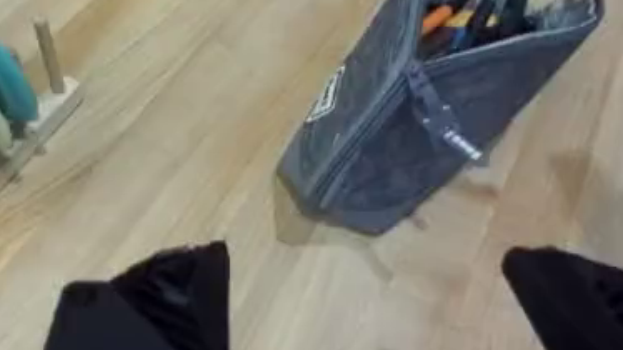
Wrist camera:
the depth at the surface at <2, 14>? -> 41.8 cm
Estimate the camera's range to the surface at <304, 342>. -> 32.2 cm
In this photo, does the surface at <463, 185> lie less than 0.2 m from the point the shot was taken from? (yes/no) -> No
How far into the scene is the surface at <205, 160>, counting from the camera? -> 37.9 cm
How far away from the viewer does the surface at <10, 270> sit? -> 31.1 cm
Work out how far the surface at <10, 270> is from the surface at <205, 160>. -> 13.3 cm
